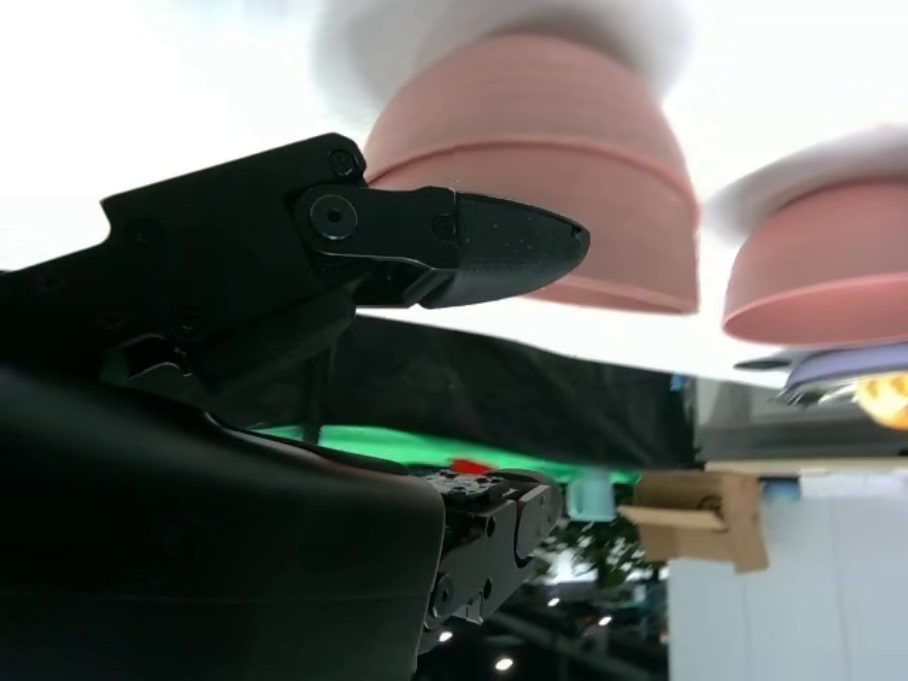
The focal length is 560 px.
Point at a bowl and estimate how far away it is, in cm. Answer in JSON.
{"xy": [817, 280], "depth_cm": 22.9}
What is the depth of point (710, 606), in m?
2.082
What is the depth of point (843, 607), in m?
1.730
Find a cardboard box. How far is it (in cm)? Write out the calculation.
Position in the image: (691, 514)
Edge pixels: (624, 515), (760, 524)
Apparent size = √((760 - 624)² + (524 - 515)²) = 136 px
Real size ≈ 42.8 cm
Depth = focal length × real size / apparent size = 560 × 42.8 / 136 = 176.2 cm
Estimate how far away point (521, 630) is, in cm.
503.7
